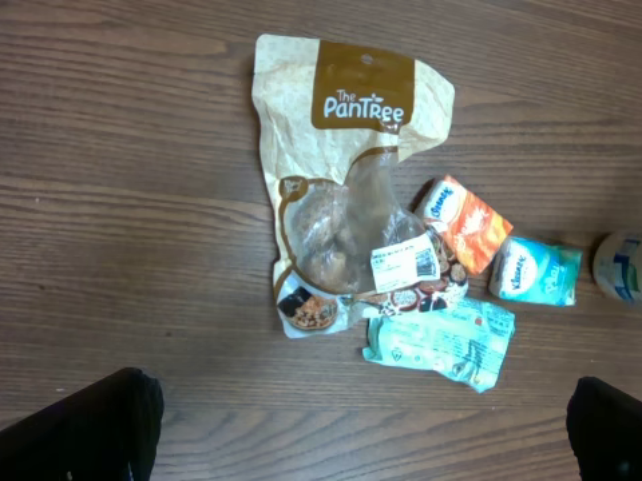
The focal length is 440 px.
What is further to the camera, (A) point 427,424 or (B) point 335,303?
(A) point 427,424

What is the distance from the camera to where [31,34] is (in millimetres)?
320

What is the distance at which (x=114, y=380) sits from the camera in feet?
0.29

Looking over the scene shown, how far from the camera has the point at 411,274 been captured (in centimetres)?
30.9

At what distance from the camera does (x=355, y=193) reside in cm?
31.3

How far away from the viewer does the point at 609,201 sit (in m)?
0.40

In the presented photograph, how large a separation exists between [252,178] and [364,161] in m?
0.09

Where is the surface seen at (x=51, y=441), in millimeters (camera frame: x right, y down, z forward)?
(-41, 31, 70)

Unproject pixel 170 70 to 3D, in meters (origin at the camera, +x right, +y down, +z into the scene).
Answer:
(-0.111, -0.127, 0.334)

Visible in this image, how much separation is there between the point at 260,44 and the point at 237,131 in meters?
0.07

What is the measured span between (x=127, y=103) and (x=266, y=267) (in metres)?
0.16

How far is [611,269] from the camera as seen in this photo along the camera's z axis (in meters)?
0.36

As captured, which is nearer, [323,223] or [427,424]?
[323,223]

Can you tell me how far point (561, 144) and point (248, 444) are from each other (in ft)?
1.24

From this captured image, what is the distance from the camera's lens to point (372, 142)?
29.2cm

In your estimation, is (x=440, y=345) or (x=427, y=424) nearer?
(x=440, y=345)

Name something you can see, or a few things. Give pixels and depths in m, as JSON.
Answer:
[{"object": "bottle", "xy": [626, 262], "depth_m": 0.343}]

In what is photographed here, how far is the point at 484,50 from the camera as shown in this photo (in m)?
0.38
